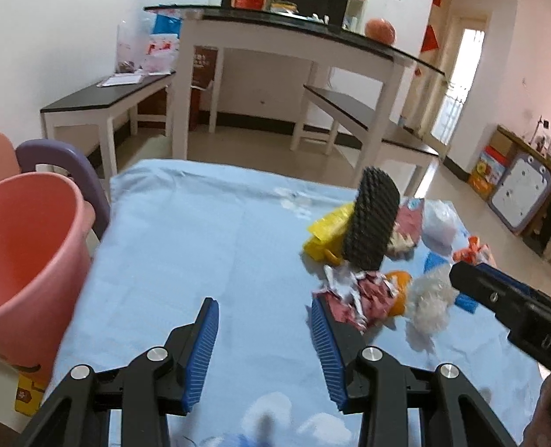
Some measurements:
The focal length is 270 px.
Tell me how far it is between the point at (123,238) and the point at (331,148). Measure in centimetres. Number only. 173.8
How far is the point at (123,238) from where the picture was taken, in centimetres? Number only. 22.9
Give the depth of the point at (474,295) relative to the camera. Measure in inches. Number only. 5.0
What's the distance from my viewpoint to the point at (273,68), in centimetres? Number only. 163.6
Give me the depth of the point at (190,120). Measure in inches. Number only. 65.5
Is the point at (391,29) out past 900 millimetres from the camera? No
